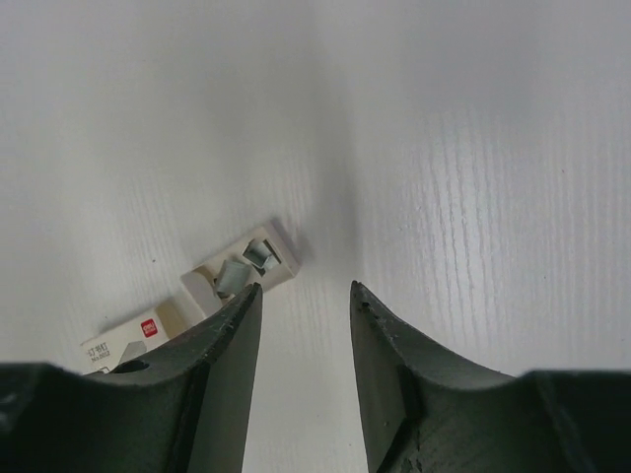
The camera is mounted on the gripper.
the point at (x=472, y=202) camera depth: 18.4 centimetres
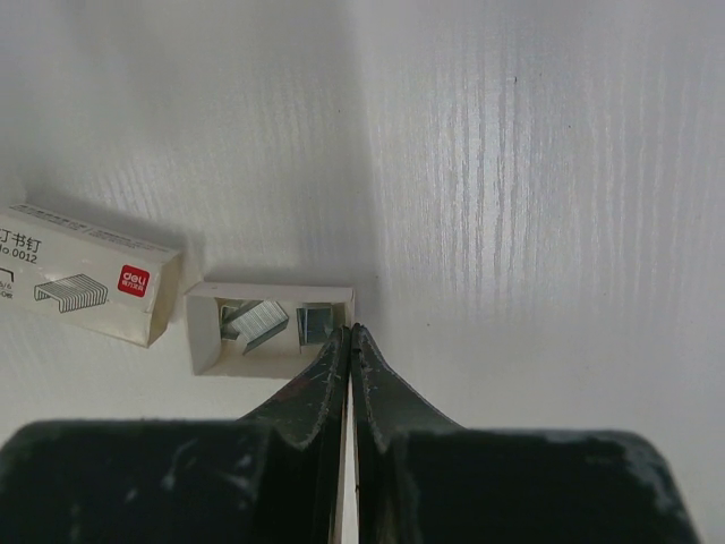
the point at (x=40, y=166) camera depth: 14.0 centimetres
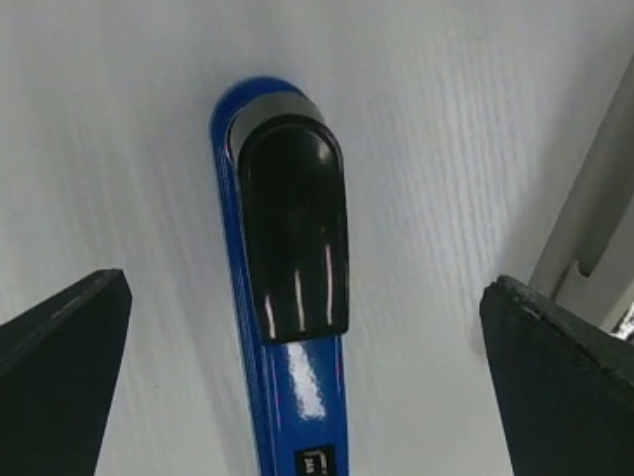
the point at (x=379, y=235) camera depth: 24.5 centimetres
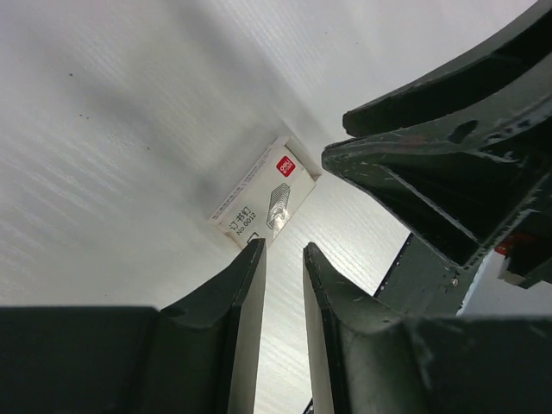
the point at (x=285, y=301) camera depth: 20.7 centimetres
